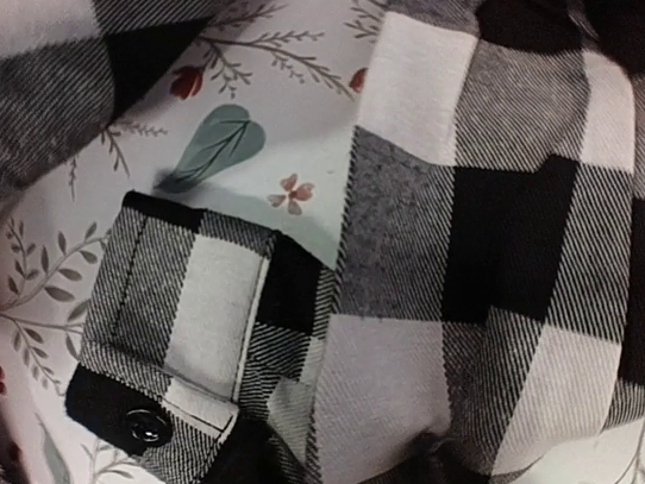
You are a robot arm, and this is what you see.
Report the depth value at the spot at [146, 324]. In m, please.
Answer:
0.09 m.
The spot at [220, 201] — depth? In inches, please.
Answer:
4 in.
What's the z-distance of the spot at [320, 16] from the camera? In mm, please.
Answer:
109 mm.
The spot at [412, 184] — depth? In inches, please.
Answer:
4 in.
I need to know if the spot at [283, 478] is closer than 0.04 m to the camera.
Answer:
No.
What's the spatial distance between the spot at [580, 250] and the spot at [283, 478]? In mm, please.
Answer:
82 mm.
